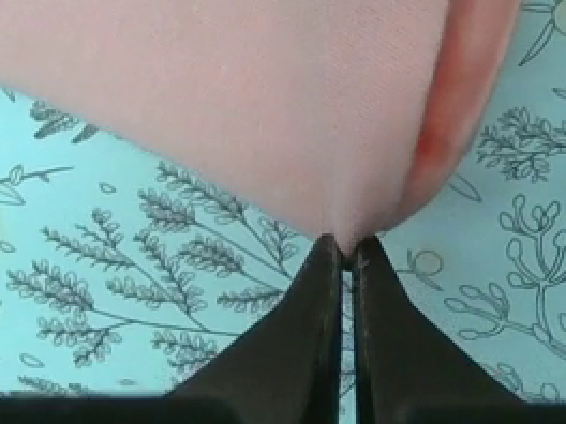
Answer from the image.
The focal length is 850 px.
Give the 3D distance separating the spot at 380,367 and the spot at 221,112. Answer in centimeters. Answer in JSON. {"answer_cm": 11.5}
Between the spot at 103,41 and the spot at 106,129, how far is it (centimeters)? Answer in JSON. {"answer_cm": 2.5}
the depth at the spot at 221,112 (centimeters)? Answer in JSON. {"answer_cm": 19.4}
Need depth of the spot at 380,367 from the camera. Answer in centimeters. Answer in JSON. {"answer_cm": 8.8}
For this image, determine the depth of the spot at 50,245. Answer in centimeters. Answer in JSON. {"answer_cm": 23.2}
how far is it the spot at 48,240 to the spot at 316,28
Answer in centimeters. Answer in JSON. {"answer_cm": 9.9}
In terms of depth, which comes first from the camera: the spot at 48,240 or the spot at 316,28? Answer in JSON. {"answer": "spot at 316,28"}
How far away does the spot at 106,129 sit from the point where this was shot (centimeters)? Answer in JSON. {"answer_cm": 21.1}
